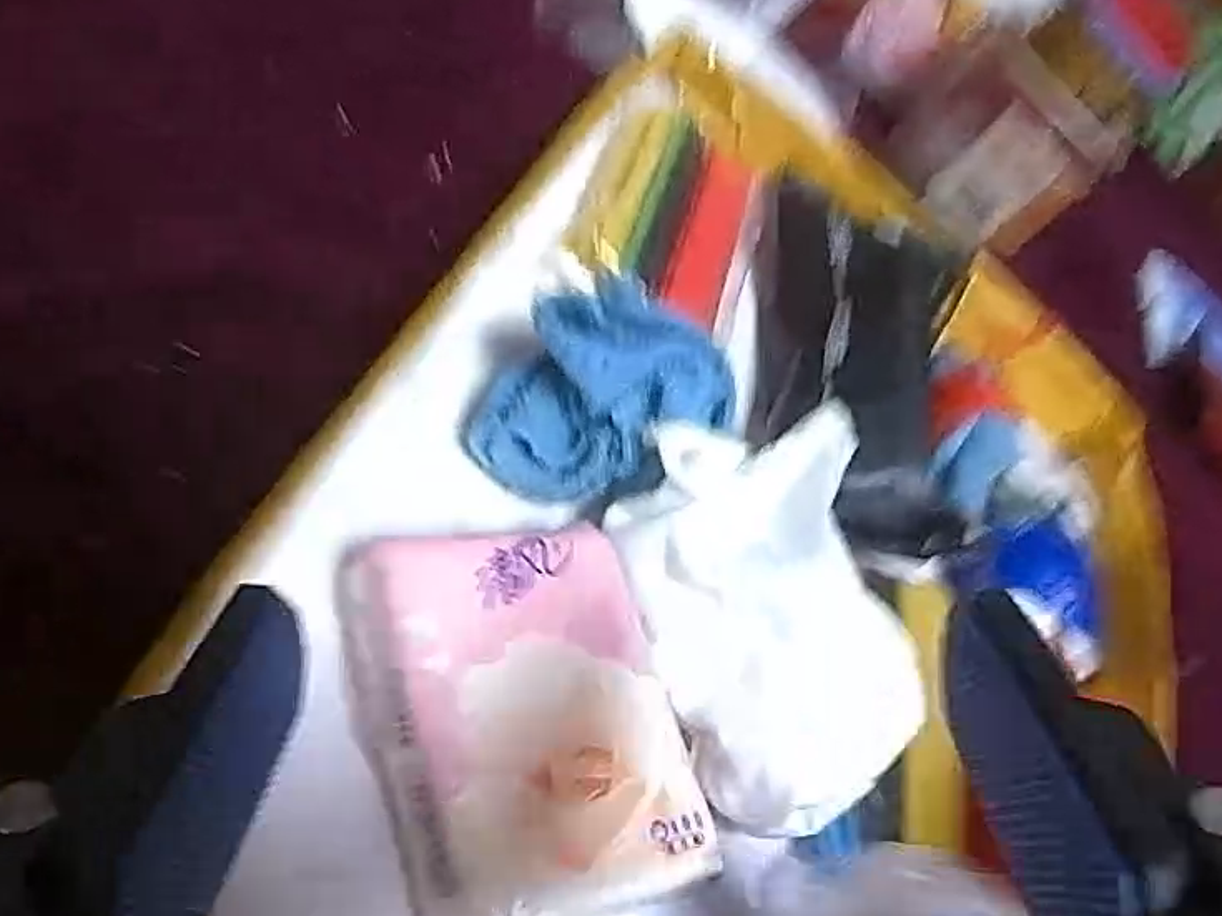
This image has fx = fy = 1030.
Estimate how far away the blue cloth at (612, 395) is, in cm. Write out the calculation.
True size ≈ 5.0 cm
Endpoints: (543, 501), (668, 311)
Size in pixels = √((668 - 543)² + (501 - 311)²) = 227 px
Depth = focal length × true size / size in pixels = 1030 × 5.0 / 227 = 22.7 cm
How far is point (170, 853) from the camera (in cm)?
7.5
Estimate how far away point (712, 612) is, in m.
0.204
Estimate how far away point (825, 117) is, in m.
0.432
